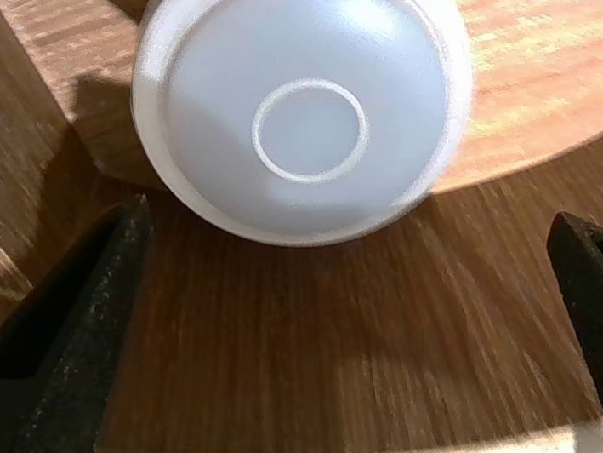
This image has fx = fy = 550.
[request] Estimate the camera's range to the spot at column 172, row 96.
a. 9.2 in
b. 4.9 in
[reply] b
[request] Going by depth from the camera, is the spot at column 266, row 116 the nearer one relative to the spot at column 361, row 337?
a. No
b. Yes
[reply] b
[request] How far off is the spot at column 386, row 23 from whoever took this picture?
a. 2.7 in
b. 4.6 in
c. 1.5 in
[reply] b
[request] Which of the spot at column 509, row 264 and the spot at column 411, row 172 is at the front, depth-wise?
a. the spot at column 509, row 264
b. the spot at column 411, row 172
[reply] b
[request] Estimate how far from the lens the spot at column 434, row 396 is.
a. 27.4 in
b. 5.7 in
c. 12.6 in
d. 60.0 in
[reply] b
